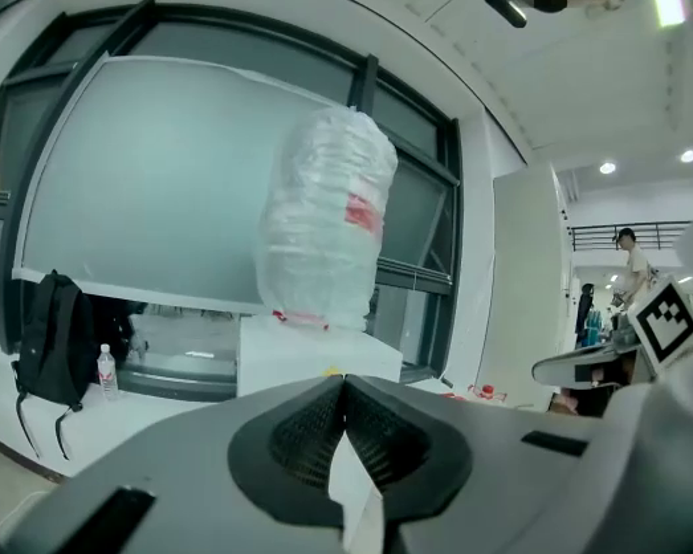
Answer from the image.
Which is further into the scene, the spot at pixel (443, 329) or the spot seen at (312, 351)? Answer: the spot at pixel (443, 329)
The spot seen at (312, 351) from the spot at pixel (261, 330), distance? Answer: ~0.118 m
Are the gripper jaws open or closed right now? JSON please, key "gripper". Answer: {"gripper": "closed"}
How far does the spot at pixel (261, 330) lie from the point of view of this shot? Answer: ~0.350 m
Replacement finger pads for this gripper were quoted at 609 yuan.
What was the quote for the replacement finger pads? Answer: The finger pads were quoted at 609 yuan.
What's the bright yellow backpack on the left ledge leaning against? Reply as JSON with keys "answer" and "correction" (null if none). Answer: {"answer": "the window area behind the ledge", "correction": "the backpack is black, not bright yellow"}
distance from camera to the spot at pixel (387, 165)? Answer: ~0.382 m
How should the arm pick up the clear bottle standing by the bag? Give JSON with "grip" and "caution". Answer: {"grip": "close gently around the body from the side and keep it upright", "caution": "thin plastic can crumple if squeezed hard, and the bag's straps are close by"}
